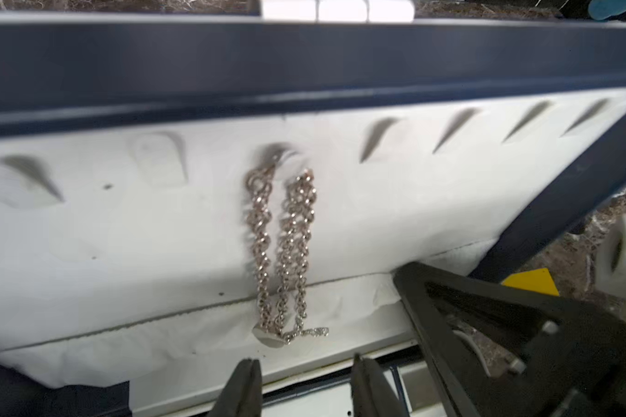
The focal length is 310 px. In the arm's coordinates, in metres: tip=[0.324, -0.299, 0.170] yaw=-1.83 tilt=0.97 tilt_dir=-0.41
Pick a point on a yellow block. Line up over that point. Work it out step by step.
Yellow block: pixel (533, 280)
Going straight down, the gripper lands at: (273, 371)
Gap right in the picture: about 0.248 m
Gap up in the picture: about 0.070 m
Picture right, in the arm's axes = (cos(yaw), sin(yaw)) = (cos(-1.83), sin(-1.83)) = (-0.256, -0.967)
Picture up, in the arm's axes = (-sin(yaw), cos(yaw)) = (0.967, -0.256)
Move = gap right * picture right + gap up * picture up = 0.248 * (-0.256, -0.967) + 0.070 * (0.967, -0.256) = (0.004, -0.258) m
Target = tip + move = (0.324, -0.299) + (0.004, -0.258) = (0.328, -0.557) m
Length of the move = sqrt(0.004^2 + (-0.258)^2) = 0.258 m
Lined up to begin with (within 0.02 m)? 0.258 >= 0.02, so no
